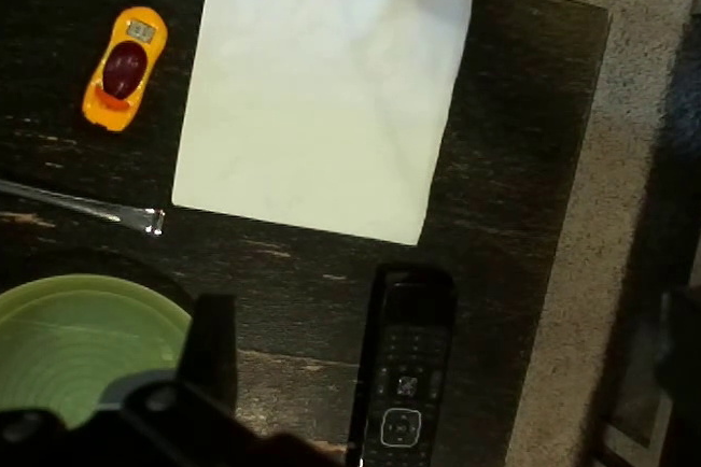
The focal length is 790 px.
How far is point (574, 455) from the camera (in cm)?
102.4
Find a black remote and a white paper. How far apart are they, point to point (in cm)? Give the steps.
Black remote: at (409, 322), depth: about 52.3 cm
White paper: at (333, 37), depth: about 49.1 cm
Gap across the image: about 18.9 cm
Depth gap = 52.3 - 49.1 = 3.2 cm
Distance = sqrt(gap across the image^2 + depth gap^2) = sqrt(18.9^2 + 3.2^2) = 19.2 cm
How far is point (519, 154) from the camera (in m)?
0.529
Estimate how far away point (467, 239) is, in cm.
53.3
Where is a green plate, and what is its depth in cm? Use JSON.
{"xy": [74, 330], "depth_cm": 49.6}
